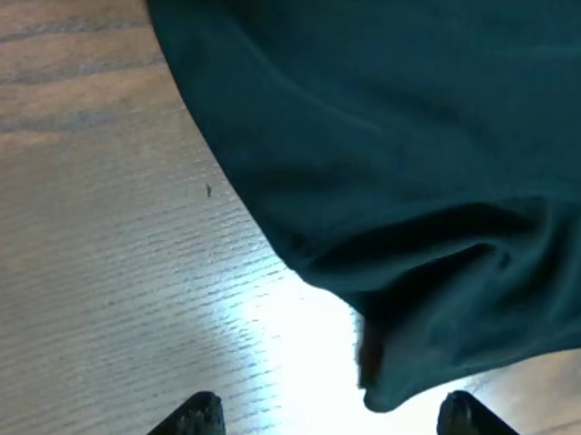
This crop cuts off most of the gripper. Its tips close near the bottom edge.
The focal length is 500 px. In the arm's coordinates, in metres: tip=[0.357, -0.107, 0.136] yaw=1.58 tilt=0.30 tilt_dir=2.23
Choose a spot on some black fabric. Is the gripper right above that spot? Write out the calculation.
Black fabric: at (464, 116)
Where the gripper would land: (258, 229)
Offset right in the image ≈ 0.099 m
Offset up in the image ≈ 0.051 m
Image right, in the arm's axes = (cos(yaw), sin(yaw)) = (cos(1.58), sin(1.58)) = (-0.009, 1.000)
Image up, in the arm's axes = (-sin(yaw), cos(yaw)) = (-1.000, -0.009)
Move = offset right × image right + offset up × image up = 0.099 × (-0.009, 1.000) + 0.051 × (-1.000, -0.009) = (-0.052, 0.099) m
Target = tip + move = (0.357, -0.107) + (-0.052, 0.099) = (0.305, -0.008) m
Distance to move = √((-0.052)² + 0.099²) = 0.112 m
Lined up (within 0.02 m)? 0.112 ≥ 0.02, so no
